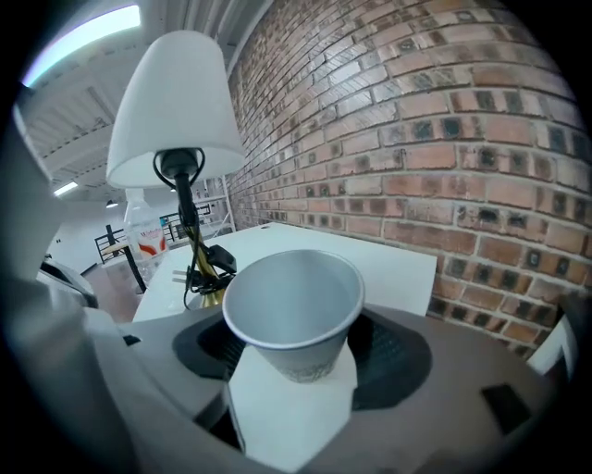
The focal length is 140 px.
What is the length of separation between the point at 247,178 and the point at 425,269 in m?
1.20

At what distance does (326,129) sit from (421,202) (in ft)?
1.18

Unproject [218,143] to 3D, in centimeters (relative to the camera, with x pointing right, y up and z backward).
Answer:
(-6.6, 7.7, -9.5)

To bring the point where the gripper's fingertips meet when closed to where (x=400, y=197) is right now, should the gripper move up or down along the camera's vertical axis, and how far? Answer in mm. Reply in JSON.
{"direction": "up", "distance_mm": 143}

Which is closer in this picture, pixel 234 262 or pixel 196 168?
pixel 196 168

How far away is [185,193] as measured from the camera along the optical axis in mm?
129

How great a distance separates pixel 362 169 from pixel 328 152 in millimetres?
136

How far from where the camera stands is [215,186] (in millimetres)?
2421

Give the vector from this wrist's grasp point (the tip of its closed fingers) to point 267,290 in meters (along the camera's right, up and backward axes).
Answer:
(-0.015, 0.013, 0.011)

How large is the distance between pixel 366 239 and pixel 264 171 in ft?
2.31

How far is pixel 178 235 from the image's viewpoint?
3.70 m

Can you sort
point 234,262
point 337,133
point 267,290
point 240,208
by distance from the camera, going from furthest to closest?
point 240,208, point 337,133, point 234,262, point 267,290

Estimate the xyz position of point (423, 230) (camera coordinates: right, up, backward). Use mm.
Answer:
(296, 10, -264)

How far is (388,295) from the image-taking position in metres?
0.19

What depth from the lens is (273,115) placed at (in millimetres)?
578

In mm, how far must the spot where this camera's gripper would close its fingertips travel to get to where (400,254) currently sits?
321

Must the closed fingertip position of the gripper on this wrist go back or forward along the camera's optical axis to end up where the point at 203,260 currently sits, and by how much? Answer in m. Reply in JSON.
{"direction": "forward", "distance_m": 0.047}

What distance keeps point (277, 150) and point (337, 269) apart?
71.4 centimetres

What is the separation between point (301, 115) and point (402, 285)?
24.88 inches

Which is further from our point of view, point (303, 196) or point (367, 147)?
point (303, 196)

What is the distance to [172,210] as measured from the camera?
3.55 metres

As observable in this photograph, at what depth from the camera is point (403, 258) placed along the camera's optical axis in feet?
0.90

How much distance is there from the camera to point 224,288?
0.550ft

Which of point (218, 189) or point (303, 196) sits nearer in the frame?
point (303, 196)

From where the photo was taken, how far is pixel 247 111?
0.78 metres

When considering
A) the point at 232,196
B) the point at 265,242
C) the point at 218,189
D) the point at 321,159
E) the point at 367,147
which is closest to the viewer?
the point at 367,147

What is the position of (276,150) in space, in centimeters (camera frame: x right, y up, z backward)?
(-11.1, 42.9, -64.3)
